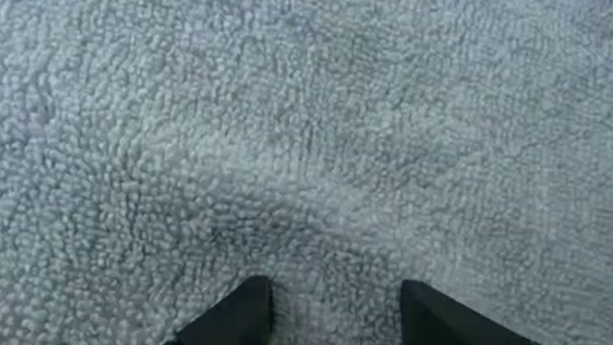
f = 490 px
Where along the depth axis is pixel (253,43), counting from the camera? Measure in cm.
Roughly 12.4 centimeters from the viewpoint.

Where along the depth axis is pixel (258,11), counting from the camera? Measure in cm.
Roughly 12.6 centimeters from the viewpoint.

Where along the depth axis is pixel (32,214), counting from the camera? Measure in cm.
Roughly 10.2 centimeters from the viewpoint.

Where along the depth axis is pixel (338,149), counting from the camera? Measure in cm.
Roughly 12.0 centimeters from the viewpoint.

